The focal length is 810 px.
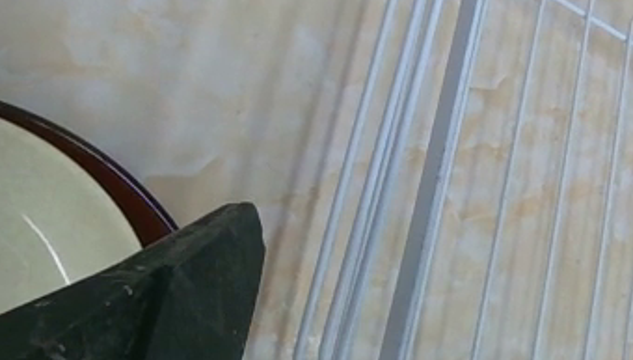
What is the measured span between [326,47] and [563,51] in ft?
0.443

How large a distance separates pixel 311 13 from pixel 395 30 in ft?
0.133

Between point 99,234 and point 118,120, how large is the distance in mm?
50

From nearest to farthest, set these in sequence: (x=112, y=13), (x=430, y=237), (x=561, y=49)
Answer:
(x=430, y=237)
(x=112, y=13)
(x=561, y=49)

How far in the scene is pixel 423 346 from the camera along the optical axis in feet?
1.119

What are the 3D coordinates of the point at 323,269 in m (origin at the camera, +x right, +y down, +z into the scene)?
(0.004, 0.033, 0.310)

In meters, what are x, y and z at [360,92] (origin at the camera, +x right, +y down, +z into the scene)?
(0.019, -0.037, 0.345)

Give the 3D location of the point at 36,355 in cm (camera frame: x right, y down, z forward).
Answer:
(-2.7, 1.7, 8.8)

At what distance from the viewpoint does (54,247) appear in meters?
0.271

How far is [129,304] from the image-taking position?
0.343 ft

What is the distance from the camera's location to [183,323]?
119 millimetres

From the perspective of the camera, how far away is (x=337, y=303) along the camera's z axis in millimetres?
327

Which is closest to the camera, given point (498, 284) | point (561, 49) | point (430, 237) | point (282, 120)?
point (430, 237)

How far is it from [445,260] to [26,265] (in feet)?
0.540

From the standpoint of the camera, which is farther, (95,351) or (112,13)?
(112,13)

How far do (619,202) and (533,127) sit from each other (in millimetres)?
65

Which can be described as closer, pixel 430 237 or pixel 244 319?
pixel 244 319

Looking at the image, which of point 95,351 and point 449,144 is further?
point 449,144

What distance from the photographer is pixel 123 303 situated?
0.104 meters

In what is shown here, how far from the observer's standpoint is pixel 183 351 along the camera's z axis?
12.0 centimetres

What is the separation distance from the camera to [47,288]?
27.2cm

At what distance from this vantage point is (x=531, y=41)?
39.0cm

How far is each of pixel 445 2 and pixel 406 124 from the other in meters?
0.071
